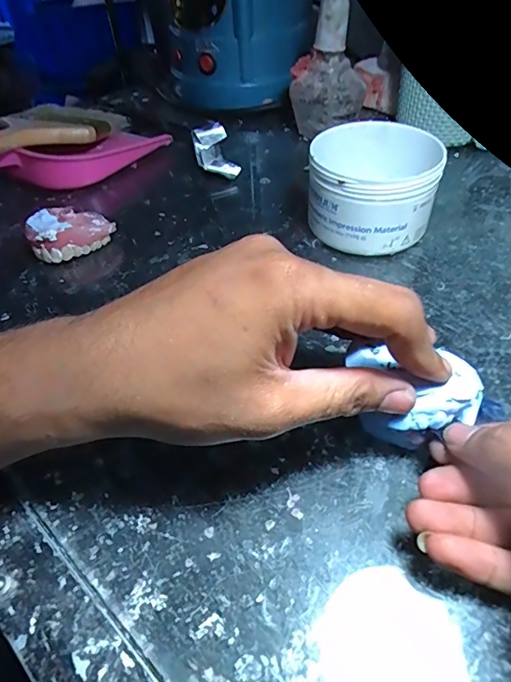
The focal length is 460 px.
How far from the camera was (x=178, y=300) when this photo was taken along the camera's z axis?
0.527ft

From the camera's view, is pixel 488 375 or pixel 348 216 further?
pixel 348 216

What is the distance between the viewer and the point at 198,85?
0.512m

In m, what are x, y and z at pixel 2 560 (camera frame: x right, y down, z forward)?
(-0.110, 0.096, 0.202)

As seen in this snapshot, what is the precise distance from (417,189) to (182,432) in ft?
0.757

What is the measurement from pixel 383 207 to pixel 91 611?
0.903 ft

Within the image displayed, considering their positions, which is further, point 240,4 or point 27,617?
point 240,4

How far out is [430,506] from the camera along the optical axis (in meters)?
0.183

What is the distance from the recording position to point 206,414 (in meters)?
0.162

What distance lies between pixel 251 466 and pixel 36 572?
0.336ft

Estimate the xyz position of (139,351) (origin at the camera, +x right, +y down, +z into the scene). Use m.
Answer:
(-0.040, 0.003, 0.159)

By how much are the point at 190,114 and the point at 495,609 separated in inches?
20.92

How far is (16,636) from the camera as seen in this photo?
0.181 metres

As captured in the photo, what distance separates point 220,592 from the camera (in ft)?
0.613

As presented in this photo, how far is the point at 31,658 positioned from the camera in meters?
0.176

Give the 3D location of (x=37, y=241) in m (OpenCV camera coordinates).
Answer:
(-0.155, -0.071, 0.332)

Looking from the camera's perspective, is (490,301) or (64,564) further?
(490,301)

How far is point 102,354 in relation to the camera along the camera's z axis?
0.530 ft

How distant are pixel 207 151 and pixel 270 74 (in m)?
0.139

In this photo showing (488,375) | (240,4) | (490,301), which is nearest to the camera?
(488,375)

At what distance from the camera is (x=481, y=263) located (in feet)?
1.068

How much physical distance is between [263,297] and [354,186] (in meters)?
0.178

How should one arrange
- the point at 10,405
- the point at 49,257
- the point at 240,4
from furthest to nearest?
the point at 240,4 → the point at 49,257 → the point at 10,405
